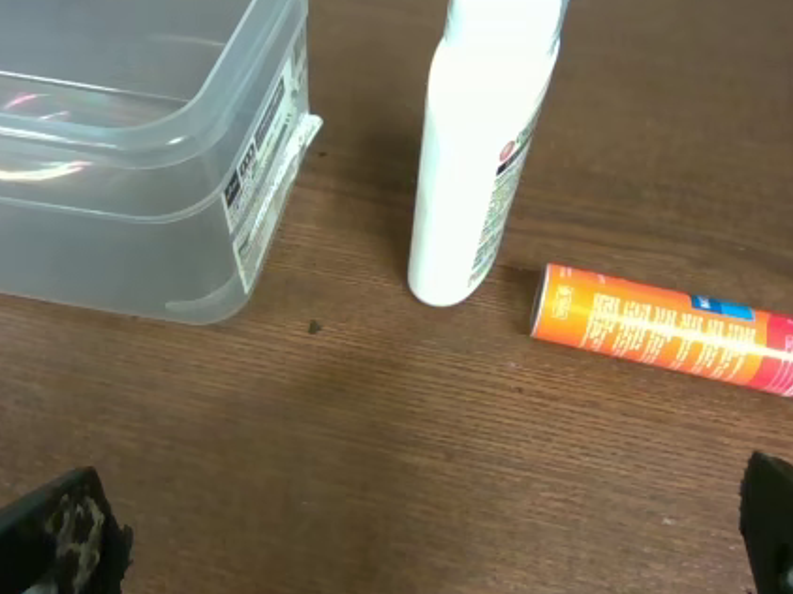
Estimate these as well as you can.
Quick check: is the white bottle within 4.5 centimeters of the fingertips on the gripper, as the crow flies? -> no
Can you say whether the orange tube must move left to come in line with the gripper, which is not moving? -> yes
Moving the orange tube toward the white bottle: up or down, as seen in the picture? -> up
